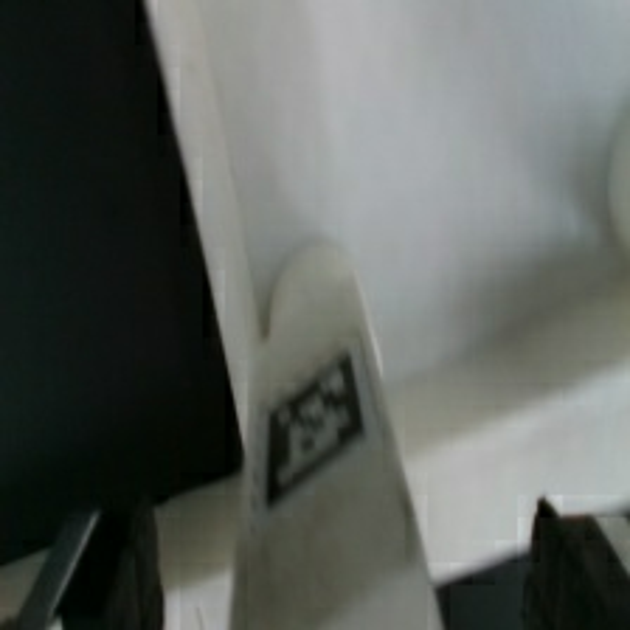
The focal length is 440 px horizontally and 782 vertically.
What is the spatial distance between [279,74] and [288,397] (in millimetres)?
60

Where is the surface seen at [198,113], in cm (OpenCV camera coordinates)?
(-3.0, -2.7, 11.0)

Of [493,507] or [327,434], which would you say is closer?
[327,434]

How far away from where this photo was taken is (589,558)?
0.235 feet

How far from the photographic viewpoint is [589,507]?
0.142m

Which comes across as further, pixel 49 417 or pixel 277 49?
pixel 49 417

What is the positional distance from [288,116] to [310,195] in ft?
0.051

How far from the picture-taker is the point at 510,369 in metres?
0.147

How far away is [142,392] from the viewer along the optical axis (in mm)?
155

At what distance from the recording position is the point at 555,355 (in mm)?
146

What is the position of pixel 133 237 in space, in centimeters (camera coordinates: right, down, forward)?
(-6.0, -1.3, 14.4)

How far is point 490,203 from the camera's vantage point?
0.480ft

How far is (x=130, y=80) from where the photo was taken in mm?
134

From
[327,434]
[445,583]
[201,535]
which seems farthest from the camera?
[445,583]

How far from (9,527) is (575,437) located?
0.195 metres

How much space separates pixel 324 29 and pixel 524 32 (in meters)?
0.061

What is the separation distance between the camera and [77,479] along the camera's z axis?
0.527ft

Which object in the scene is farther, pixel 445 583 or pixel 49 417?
pixel 445 583

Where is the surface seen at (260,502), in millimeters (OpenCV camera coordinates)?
(-12, 21, 86)

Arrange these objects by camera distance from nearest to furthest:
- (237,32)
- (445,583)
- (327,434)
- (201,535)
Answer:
(327,434) < (237,32) < (201,535) < (445,583)

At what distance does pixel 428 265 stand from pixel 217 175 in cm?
7.1

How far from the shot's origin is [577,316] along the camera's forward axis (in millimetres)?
155

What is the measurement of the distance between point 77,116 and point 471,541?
0.468 feet
